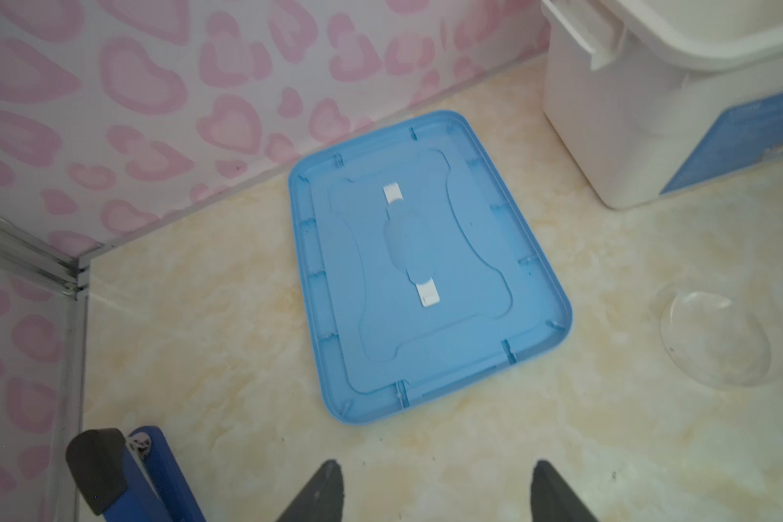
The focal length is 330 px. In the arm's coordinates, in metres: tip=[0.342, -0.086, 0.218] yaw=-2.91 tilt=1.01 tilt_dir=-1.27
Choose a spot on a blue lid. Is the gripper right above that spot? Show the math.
Blue lid: pixel (433, 295)
Going straight down, the gripper lands at: (457, 495)
Gap right in the picture ≈ -0.015 m
Gap up in the picture ≈ 0.167 m
Picture right, in the arm's axes = (cos(yaw), sin(yaw)) = (cos(-2.91), sin(-2.91)) = (-0.973, -0.230)
Picture up, in the arm's axes = (-sin(yaw), cos(yaw)) = (0.230, -0.973)
Move = gap right × picture right + gap up × picture up = -0.015 × (-0.973, -0.230) + 0.167 × (0.230, -0.973) = (0.053, -0.159) m
Goal = tip + move = (0.342, -0.086) + (0.053, -0.159) = (0.395, -0.245) m
Length of the move = √(0.053² + (-0.159)²) = 0.168 m
Lined up (within 0.02 m)? 0.168 ≥ 0.02, so no
